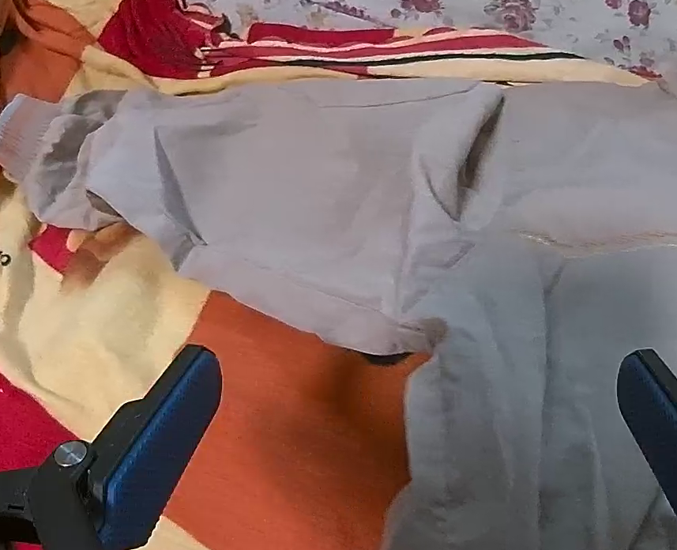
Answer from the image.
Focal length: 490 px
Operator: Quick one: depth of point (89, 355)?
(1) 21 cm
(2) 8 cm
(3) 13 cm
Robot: (1)
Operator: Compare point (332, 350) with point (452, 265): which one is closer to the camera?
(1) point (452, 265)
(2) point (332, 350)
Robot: (1)
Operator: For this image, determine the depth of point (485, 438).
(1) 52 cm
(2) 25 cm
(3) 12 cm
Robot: (3)
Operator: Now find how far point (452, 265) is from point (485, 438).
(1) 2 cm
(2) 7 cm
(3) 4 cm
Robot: (2)
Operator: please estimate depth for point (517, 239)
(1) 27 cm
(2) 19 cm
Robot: (2)
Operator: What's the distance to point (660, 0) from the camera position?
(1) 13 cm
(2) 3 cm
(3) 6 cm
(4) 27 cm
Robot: (4)
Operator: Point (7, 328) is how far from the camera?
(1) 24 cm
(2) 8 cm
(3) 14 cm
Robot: (1)
